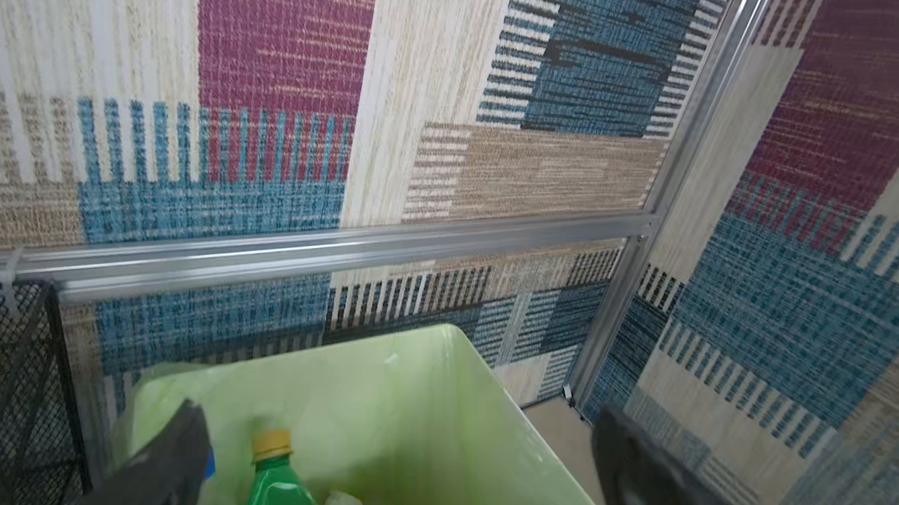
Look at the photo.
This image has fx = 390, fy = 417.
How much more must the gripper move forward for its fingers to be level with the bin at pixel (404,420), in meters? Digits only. 0.214
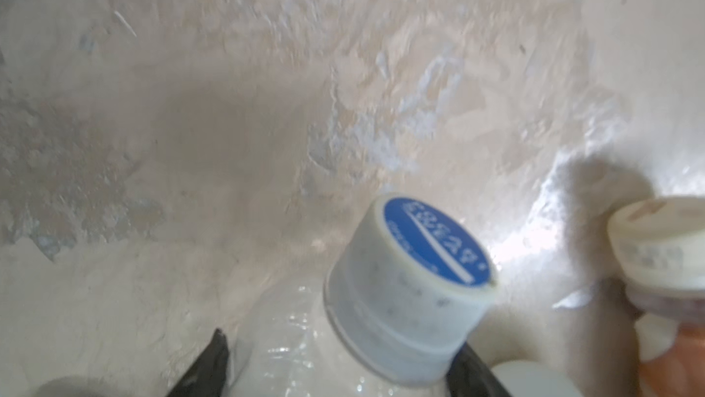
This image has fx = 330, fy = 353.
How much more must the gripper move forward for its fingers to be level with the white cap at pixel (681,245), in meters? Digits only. 0.015
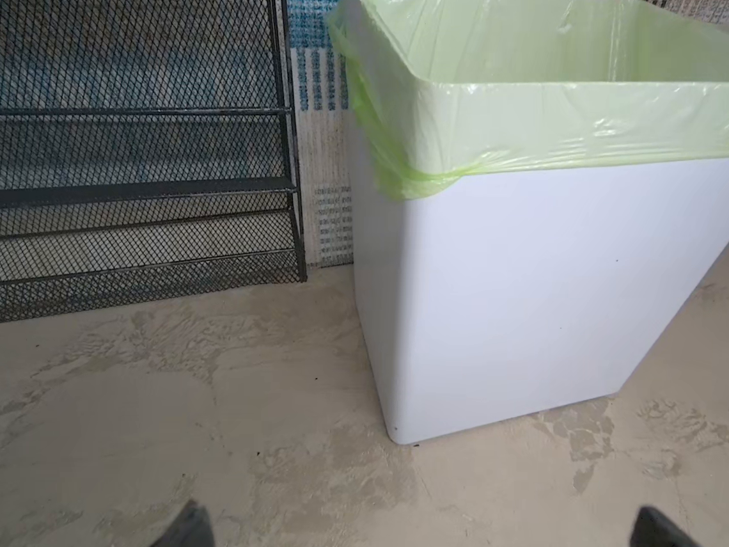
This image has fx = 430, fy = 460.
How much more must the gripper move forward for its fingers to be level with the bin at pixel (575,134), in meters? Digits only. 0.169
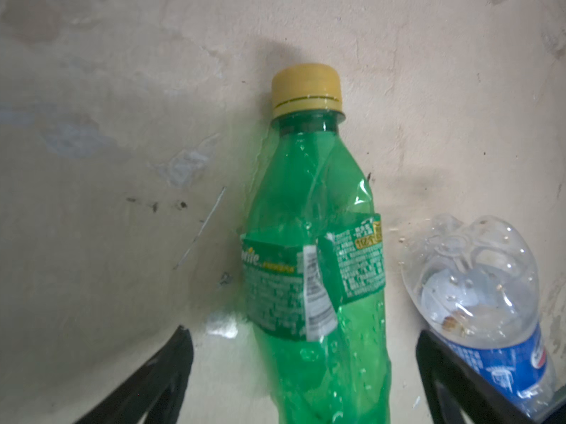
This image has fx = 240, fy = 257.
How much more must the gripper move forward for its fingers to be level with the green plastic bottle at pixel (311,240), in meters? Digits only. 0.006
